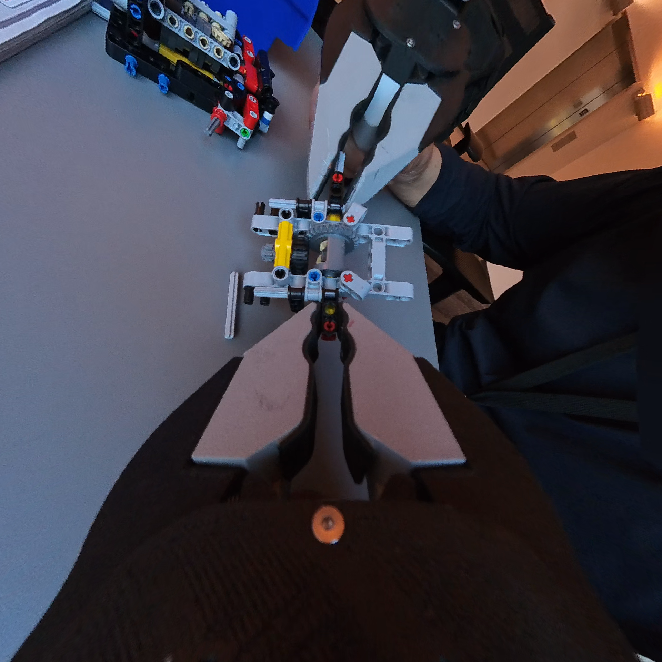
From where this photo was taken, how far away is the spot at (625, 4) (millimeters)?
3352 mm

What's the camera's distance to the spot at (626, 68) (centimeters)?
377.4 cm

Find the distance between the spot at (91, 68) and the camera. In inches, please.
5.7 in

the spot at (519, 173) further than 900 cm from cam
No

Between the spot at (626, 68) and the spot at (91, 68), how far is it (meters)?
6.491 m

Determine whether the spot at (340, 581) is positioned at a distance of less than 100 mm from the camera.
Yes

